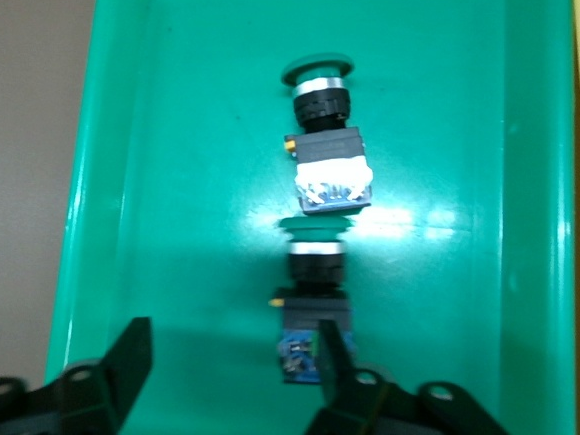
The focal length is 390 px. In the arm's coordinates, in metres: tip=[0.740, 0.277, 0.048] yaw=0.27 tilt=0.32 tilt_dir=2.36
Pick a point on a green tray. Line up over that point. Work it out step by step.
Green tray: at (456, 42)
Where the gripper would land: (257, 319)
Offset right in the image: about 0.115 m
Offset up in the image: about 0.151 m
Image right, in the arm's axes = (cos(yaw), sin(yaw)) = (cos(0.27), sin(0.27)) = (0.964, 0.267)
Image up, in the arm's axes = (-sin(yaw), cos(yaw)) = (-0.267, 0.964)
Move = offset right * image right + offset up * image up = 0.115 * (0.964, 0.267) + 0.151 * (-0.267, 0.964) = (0.071, 0.176) m
Target = tip + move = (0.740, 0.277) + (0.071, 0.176) = (0.811, 0.453) m
Length of the move = sqrt(0.071^2 + 0.176^2) = 0.190 m
Already lined up (within 0.02 m)? 0.190 >= 0.02, so no
